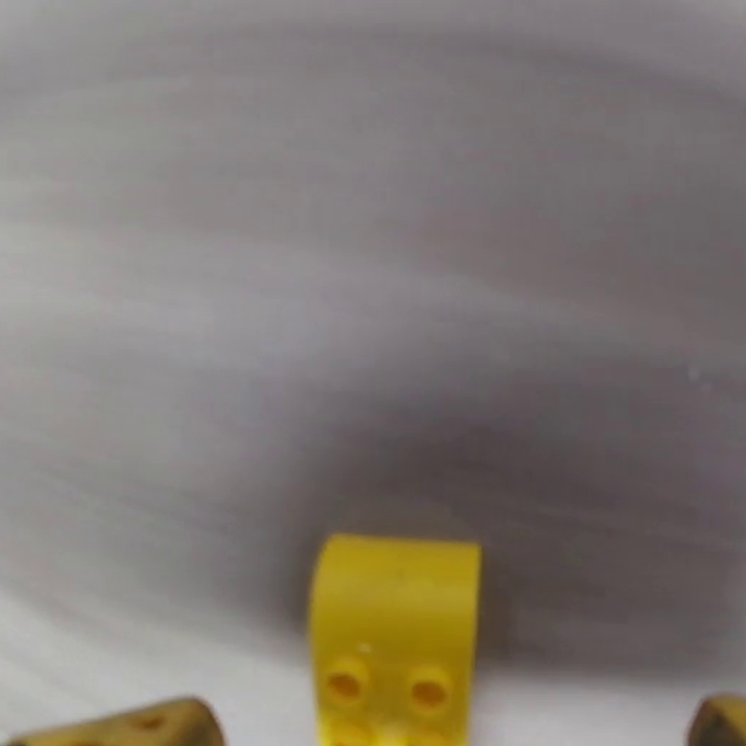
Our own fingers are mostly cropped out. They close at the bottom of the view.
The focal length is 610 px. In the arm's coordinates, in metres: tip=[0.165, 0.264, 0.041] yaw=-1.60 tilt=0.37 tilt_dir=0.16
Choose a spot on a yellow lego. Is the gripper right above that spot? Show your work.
Yellow lego: at (393, 602)
Going straight down, the gripper lands at: (480, 690)
Error right in the image ≈ -0.016 m
Error up in the image ≈ 0.018 m
Image right, in the arm's axes = (cos(yaw), sin(yaw)) = (cos(-1.60), sin(-1.60)) = (-0.029, -1.000)
Image up, in the arm's axes = (-sin(yaw), cos(yaw)) = (1.000, -0.029)
Move = error right × image right + error up × image up = -0.016 × (-0.029, -1.000) + 0.018 × (1.000, -0.029) = (0.018, 0.015) m
Goal = tip + move = (0.165, 0.264) + (0.018, 0.015) = (0.183, 0.279) m
Distance to move = √(0.018² + 0.015²) = 0.023 m
Lined up (within 0.02 m)? 0.023 ≥ 0.02, so no
